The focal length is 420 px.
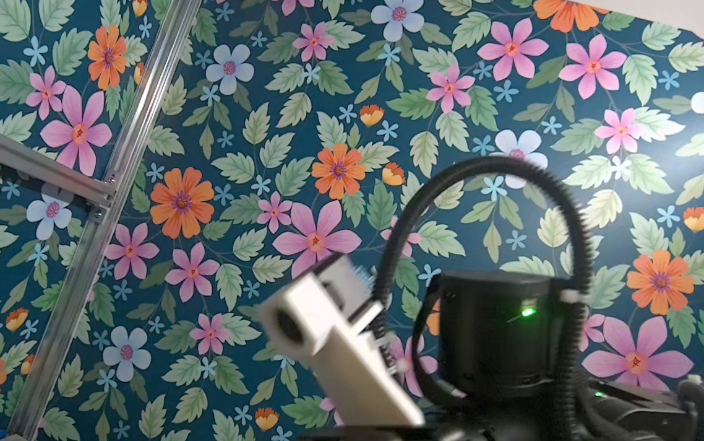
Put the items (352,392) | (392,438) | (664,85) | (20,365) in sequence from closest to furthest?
(392,438)
(352,392)
(20,365)
(664,85)

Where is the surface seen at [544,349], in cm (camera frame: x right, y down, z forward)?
(10.1, 6.6, 23.5)

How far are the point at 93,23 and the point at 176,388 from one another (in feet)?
1.756

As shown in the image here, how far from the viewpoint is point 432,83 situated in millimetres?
738

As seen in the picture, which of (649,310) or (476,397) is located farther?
(649,310)

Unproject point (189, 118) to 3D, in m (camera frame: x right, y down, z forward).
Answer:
(-0.295, -0.169, 0.730)

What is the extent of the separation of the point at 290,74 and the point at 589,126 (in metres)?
0.486

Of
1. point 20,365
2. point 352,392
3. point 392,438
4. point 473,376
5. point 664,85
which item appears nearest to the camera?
point 392,438

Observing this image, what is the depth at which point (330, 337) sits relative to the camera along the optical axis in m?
0.195

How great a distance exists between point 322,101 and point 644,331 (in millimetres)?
596

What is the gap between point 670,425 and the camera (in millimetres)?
254

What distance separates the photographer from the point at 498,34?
29.66 inches

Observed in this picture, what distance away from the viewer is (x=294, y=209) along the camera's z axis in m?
0.701

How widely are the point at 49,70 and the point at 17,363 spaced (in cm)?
43.0

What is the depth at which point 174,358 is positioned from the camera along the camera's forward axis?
2.150 feet

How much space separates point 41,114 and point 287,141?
1.192 ft

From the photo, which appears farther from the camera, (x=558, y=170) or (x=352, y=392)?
(x=558, y=170)

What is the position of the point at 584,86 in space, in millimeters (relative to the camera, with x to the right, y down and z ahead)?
(355, -191, 737)

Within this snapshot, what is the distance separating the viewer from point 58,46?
20.58 inches

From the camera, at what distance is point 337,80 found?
740 mm

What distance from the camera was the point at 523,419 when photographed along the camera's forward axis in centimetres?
23.4

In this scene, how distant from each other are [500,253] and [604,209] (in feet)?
0.538

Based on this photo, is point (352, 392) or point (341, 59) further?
point (341, 59)
